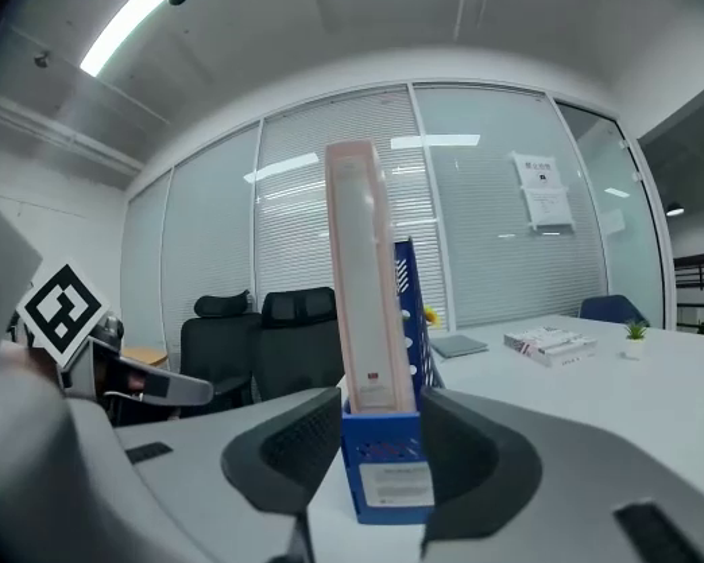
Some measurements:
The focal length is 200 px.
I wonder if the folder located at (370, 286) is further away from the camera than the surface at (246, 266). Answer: No
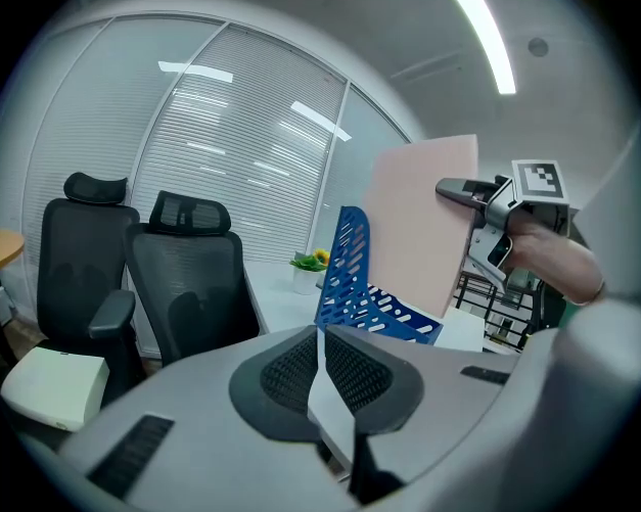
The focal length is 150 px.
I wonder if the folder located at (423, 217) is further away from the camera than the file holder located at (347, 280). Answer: No
